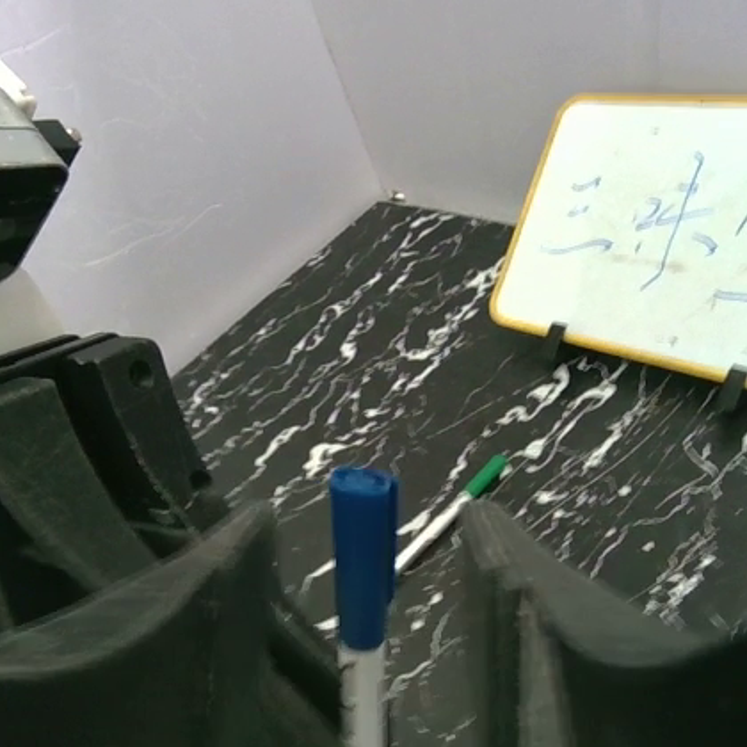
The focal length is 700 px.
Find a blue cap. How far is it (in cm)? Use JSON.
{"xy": [363, 493], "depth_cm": 13.4}
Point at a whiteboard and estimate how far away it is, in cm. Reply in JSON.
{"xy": [699, 235], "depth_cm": 52.8}
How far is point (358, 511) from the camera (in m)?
0.136
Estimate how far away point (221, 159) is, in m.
0.761
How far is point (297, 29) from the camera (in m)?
0.769
